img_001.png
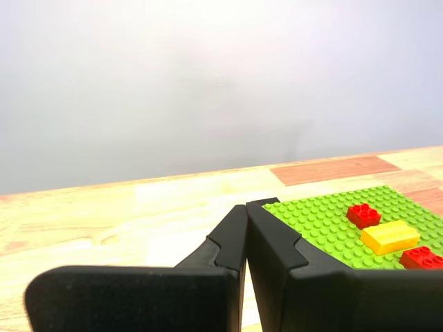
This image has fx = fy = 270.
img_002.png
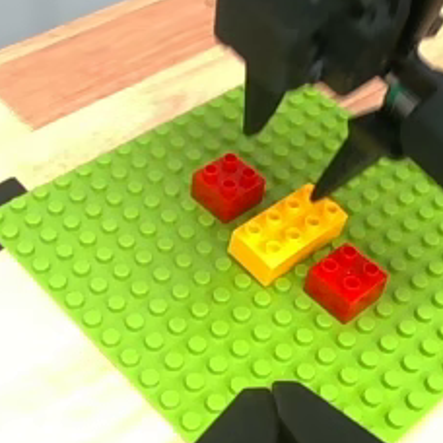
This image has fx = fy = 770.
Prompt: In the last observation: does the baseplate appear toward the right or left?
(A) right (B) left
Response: B

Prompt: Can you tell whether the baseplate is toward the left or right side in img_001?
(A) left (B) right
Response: B

